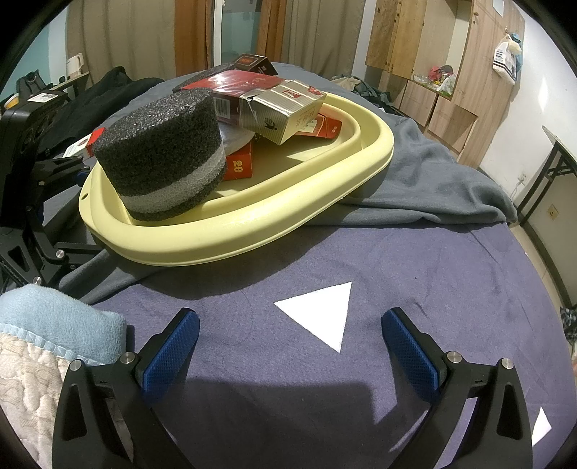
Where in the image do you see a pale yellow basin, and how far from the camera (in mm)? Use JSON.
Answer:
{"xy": [252, 231], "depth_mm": 86}

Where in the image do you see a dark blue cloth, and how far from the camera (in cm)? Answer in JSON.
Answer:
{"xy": [415, 274], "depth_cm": 11.8}

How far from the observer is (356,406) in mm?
73

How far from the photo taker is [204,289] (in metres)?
0.109

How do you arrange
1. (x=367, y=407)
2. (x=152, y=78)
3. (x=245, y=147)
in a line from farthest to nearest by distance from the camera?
(x=152, y=78)
(x=245, y=147)
(x=367, y=407)

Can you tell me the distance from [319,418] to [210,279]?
0.288 feet

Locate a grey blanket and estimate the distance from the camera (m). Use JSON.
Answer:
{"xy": [426, 180], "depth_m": 0.163}

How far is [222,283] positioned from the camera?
11.2cm

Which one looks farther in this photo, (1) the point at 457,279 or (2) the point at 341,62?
(2) the point at 341,62

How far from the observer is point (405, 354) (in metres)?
0.070

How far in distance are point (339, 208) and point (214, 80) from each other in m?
0.122

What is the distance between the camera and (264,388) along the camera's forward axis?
80 millimetres

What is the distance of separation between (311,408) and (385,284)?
0.077 metres

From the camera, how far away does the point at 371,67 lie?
2.871 ft

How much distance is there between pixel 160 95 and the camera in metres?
0.379

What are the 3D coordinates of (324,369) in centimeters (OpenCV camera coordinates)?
(1.9, 5.9, 8.6)

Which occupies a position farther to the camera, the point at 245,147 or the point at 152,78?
the point at 152,78

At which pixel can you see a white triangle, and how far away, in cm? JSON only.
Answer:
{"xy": [321, 314], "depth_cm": 10.4}

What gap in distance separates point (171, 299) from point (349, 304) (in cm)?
9.3

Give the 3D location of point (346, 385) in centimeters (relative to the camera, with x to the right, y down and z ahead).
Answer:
(2.9, 6.7, 8.0)

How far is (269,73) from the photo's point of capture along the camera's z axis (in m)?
0.150
